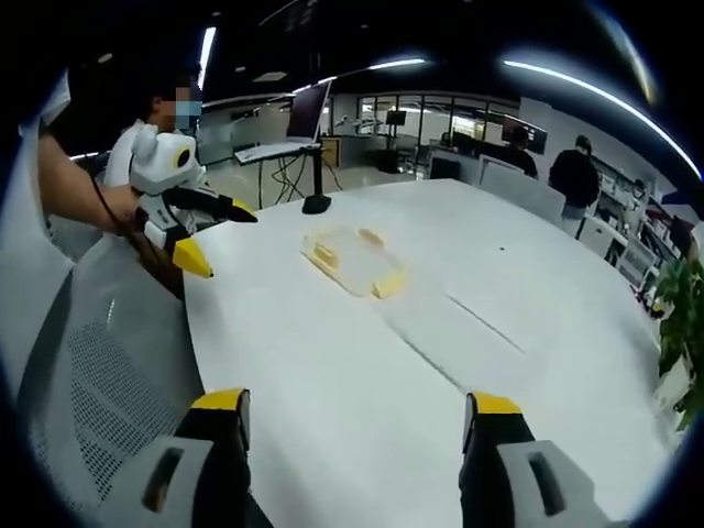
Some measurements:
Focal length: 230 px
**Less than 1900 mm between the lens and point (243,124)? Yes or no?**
no

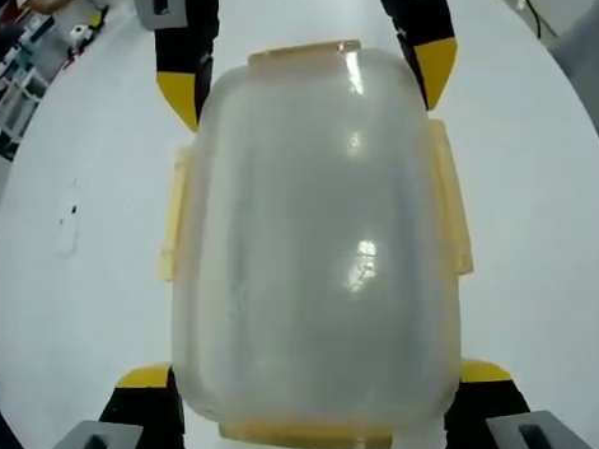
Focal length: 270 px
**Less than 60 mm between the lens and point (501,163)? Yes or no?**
no

